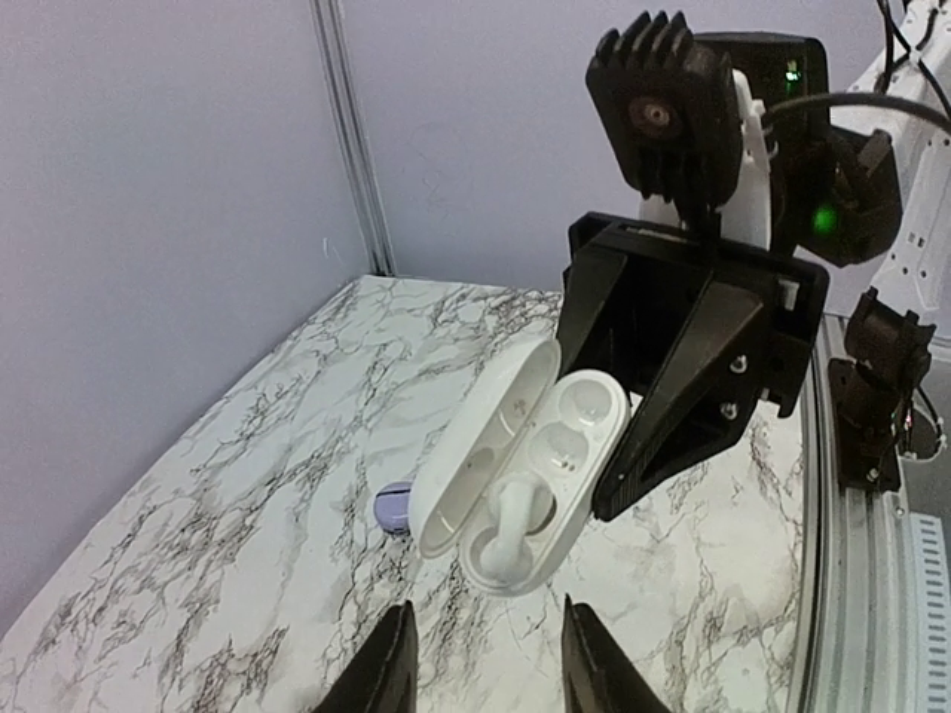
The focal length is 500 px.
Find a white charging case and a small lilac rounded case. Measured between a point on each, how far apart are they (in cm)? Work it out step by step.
White charging case: pixel (523, 424), depth ≈ 13.3 cm
Small lilac rounded case: pixel (391, 505), depth ≈ 42.7 cm
Offset across the image ≈ 14.2 cm
Depth offset = 42.7 − 13.3 = 29.4 cm
Straight-line distance = √(offset across the image² + depth offset²) = √(14.2² + 29.4²) = 32.6 cm
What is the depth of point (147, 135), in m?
0.465
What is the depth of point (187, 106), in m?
0.501
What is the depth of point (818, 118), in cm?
17.7
